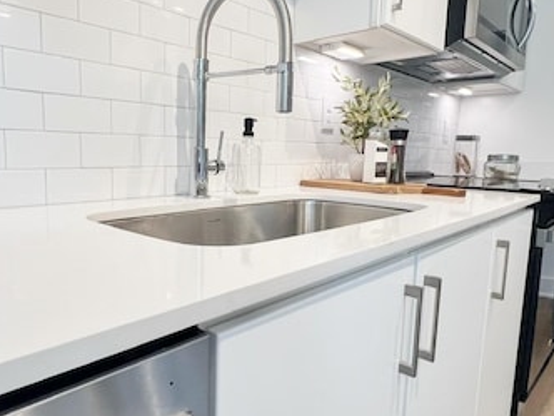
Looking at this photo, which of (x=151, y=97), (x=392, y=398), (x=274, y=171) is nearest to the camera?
(x=392, y=398)

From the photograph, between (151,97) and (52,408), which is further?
(151,97)

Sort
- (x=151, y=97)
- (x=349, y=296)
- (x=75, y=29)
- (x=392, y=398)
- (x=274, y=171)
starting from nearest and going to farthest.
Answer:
(x=349, y=296)
(x=392, y=398)
(x=75, y=29)
(x=151, y=97)
(x=274, y=171)

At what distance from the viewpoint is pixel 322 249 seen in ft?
2.00

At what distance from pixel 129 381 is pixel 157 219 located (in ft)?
2.24

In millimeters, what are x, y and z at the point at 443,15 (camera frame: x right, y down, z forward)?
(576, -682, 1611)

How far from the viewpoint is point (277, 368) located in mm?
508

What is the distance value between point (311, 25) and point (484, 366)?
45.3 inches

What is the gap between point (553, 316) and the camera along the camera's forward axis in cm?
230

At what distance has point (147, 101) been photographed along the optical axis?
1.08 metres

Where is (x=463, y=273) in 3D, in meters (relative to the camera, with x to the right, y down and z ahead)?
(0.40, 0.14, 1.00)

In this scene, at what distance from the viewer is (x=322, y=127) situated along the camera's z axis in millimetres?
1664

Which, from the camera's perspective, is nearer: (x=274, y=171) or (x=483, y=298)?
(x=483, y=298)

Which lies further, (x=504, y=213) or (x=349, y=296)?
(x=504, y=213)

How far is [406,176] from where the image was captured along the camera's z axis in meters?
2.05

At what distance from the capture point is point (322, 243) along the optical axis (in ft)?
2.15

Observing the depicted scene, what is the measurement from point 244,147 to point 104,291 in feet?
3.04

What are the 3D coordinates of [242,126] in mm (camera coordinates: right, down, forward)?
(-115, -256, 1352)

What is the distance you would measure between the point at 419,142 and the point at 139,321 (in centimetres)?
221

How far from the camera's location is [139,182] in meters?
1.08

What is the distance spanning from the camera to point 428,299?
0.85 metres

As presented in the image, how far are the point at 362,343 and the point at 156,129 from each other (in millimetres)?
744

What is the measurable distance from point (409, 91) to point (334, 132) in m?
0.68
